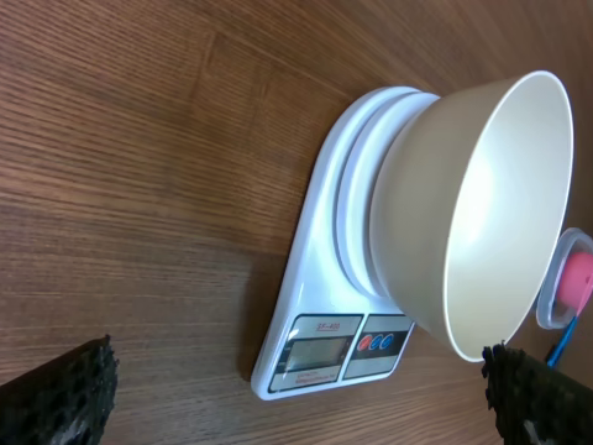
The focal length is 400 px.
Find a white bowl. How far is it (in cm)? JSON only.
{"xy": [462, 263], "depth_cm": 30.4}
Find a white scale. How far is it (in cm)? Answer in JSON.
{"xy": [332, 346], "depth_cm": 27.4}
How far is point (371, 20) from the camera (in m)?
0.26
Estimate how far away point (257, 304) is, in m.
0.25
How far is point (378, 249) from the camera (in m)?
0.22
